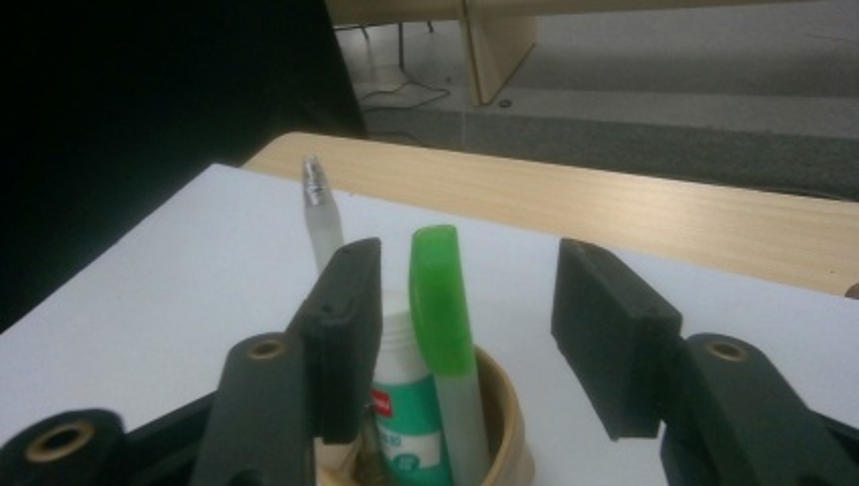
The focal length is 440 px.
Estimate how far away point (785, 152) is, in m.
1.216
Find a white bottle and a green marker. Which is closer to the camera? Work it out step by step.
White bottle: at (404, 385), depth ≈ 14.6 cm
Green marker: at (436, 288), depth ≈ 12.2 cm
Comparison: 12.2 < 14.6
Closer: green marker
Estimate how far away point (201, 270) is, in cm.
34.9
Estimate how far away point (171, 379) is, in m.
0.278
